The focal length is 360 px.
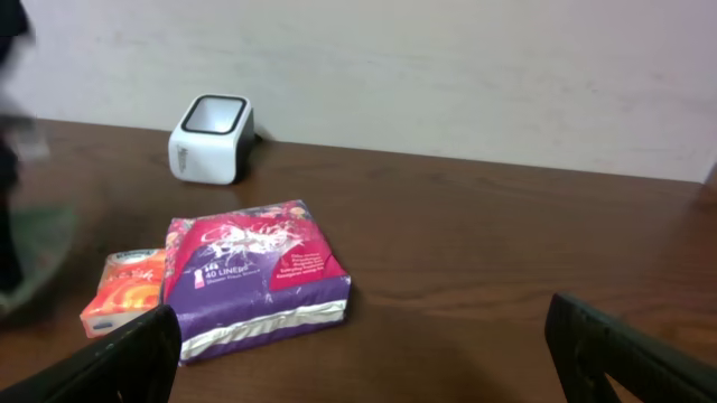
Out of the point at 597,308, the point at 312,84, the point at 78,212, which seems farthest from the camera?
the point at 312,84

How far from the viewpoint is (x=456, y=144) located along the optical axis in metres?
0.597

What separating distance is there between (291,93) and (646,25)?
0.508 meters

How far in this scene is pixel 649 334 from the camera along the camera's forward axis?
0.316m

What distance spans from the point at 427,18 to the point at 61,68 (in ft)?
1.930

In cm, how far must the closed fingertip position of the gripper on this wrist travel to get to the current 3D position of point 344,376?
19.2

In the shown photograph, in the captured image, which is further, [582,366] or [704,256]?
[704,256]

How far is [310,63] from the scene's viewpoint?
550 mm

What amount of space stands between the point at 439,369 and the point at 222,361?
162 millimetres

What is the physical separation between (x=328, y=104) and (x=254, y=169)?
0.519 feet

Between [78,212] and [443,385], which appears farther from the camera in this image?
[78,212]

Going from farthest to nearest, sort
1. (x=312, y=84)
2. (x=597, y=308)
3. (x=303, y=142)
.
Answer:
(x=303, y=142)
(x=312, y=84)
(x=597, y=308)

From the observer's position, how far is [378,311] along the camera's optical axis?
318 millimetres

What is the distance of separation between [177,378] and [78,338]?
3.56 inches

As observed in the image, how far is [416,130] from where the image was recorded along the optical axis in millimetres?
591

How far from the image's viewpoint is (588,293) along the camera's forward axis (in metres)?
0.355

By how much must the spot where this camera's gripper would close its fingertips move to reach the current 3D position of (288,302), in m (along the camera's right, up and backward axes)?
(-0.047, -0.038, -0.164)

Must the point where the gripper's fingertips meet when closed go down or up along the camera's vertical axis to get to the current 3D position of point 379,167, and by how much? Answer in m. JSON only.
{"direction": "up", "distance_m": 0.086}

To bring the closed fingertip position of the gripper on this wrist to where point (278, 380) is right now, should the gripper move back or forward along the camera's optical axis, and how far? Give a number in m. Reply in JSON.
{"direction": "forward", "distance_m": 0.162}

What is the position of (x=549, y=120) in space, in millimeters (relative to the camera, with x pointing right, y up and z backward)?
(303, 124, -563)

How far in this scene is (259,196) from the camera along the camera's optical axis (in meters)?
0.467

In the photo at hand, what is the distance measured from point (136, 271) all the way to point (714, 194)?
790 millimetres

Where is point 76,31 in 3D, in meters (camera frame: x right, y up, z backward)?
(-0.430, 0.260, -0.556)

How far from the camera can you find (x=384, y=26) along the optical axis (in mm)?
515

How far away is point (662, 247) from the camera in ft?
1.413

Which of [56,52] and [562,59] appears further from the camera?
[56,52]

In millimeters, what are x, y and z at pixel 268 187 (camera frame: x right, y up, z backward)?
(-117, 17, -488)
